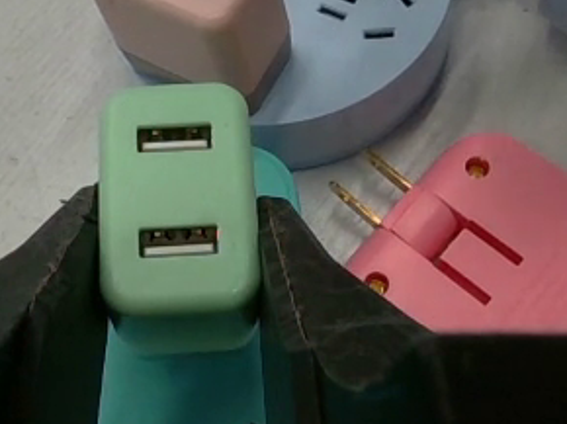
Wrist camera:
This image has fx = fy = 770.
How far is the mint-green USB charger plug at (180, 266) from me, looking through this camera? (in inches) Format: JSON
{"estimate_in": 4.7}
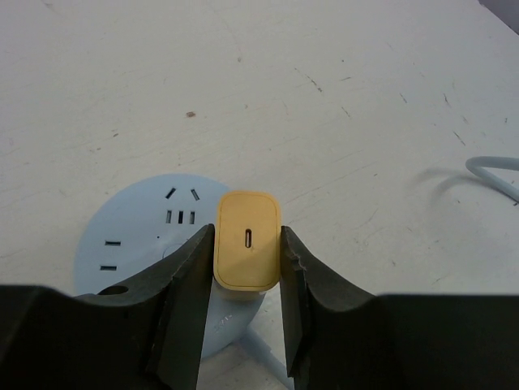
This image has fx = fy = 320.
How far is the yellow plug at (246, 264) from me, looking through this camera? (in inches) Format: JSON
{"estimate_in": 4.9}
